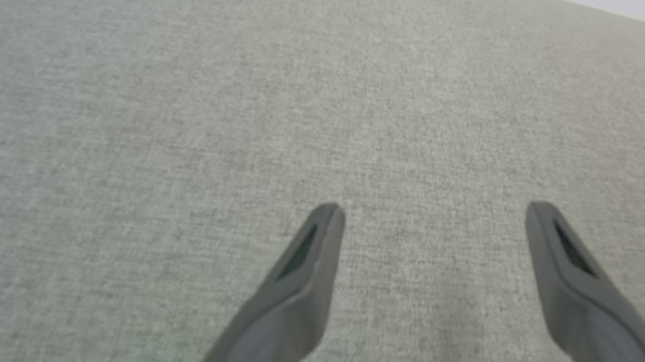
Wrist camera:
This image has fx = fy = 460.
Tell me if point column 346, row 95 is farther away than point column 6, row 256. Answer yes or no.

yes

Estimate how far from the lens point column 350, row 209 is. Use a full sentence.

The distance between the camera and point column 350, row 209 comes out to 14.0 cm.

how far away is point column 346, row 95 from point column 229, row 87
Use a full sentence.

A straight line from point column 229, row 87 to point column 346, row 95 would be 4.2 cm long.

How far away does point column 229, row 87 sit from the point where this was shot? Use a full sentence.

Point column 229, row 87 is at a depth of 17.1 cm.

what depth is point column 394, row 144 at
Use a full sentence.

Point column 394, row 144 is at a depth of 15.7 cm.

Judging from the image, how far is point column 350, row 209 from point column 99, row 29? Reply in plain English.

Straight-line distance, point column 350, row 209 to point column 99, row 29: 12.6 cm.

